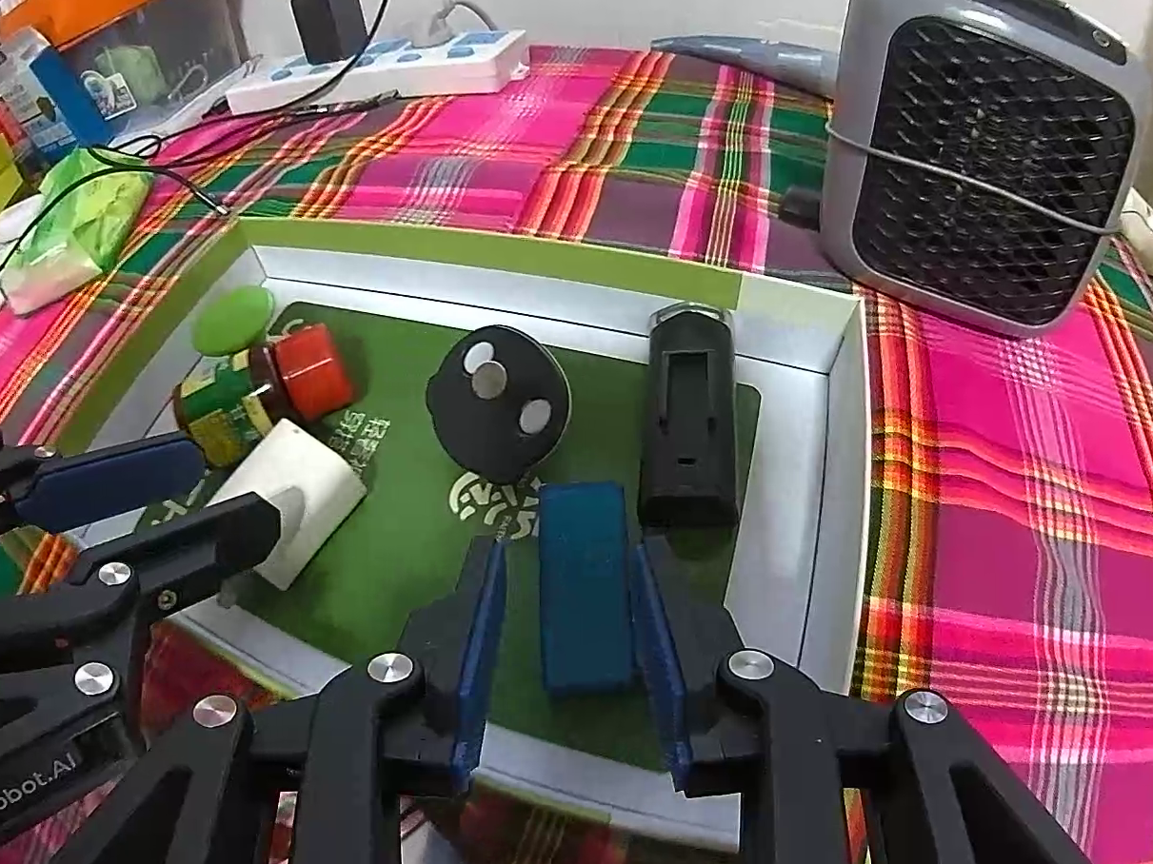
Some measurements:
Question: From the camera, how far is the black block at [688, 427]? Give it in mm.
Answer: 147

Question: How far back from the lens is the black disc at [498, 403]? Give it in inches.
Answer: 6.3

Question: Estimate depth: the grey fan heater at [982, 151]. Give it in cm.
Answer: 13.7

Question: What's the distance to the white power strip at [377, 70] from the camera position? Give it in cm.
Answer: 34.8

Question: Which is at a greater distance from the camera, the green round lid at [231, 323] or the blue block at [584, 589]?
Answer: green round lid

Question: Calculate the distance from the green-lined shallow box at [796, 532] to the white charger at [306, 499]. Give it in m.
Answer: 0.133

